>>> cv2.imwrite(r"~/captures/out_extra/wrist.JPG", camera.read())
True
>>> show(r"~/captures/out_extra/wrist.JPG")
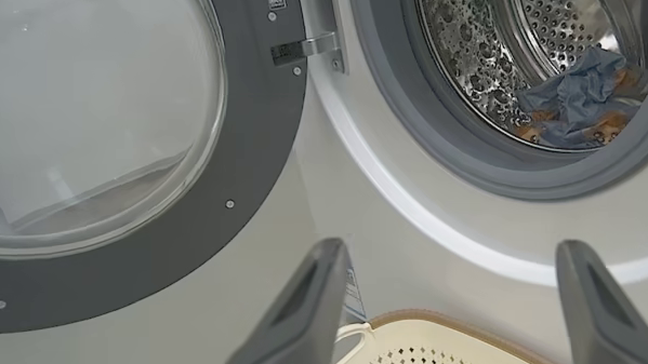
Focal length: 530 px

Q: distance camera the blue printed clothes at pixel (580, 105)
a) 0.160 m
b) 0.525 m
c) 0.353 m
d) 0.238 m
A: b)
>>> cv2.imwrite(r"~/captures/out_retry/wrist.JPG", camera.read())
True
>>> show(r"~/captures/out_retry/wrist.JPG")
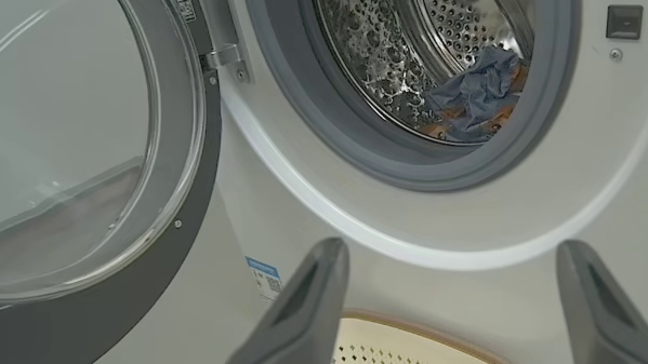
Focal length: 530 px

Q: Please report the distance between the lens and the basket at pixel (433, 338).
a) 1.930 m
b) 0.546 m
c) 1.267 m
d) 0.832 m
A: b)
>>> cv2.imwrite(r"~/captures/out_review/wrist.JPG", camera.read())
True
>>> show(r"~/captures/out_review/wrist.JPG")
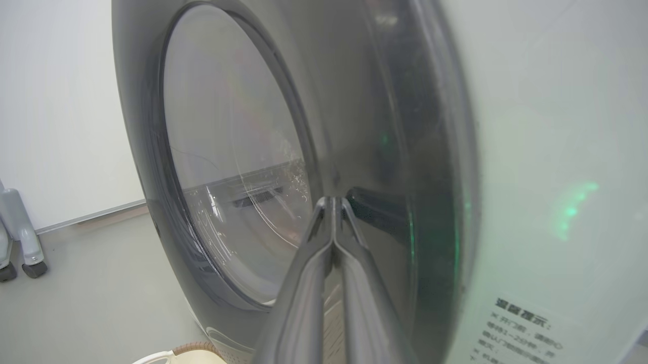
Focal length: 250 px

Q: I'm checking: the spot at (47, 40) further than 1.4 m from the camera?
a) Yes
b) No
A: b)
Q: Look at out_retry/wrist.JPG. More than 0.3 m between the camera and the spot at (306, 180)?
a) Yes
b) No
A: a)
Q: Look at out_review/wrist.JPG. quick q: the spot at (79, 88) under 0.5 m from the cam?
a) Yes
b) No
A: b)
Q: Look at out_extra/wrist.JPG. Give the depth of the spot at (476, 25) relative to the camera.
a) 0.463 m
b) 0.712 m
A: b)
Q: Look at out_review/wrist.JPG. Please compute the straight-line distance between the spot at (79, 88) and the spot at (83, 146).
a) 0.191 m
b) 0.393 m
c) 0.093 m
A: a)
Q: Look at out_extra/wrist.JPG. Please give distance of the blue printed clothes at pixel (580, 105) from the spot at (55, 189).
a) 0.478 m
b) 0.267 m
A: a)
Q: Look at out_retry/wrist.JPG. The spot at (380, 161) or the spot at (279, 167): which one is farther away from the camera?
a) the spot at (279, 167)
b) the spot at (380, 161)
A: a)
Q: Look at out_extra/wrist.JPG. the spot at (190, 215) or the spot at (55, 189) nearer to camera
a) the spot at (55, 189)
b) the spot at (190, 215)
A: a)
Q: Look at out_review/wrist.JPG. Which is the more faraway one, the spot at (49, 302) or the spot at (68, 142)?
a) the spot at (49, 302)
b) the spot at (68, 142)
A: b)
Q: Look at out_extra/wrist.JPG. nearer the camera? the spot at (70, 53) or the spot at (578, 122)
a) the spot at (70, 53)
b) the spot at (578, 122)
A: a)
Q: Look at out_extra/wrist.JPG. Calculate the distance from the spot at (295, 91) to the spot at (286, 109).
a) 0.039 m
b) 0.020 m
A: b)
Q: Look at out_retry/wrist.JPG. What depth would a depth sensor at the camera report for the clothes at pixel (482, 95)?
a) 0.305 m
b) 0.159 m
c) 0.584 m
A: c)
